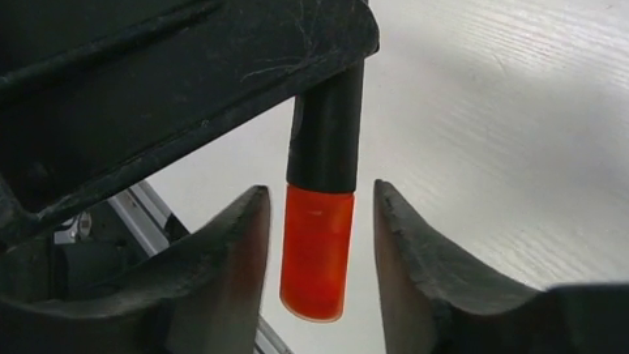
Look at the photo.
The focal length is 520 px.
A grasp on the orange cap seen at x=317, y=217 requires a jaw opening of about 16 millimetres.
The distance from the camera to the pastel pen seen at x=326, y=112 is 121 millimetres.
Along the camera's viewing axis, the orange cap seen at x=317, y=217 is 121 millimetres out.
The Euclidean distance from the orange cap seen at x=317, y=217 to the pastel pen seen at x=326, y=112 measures 25 millimetres.
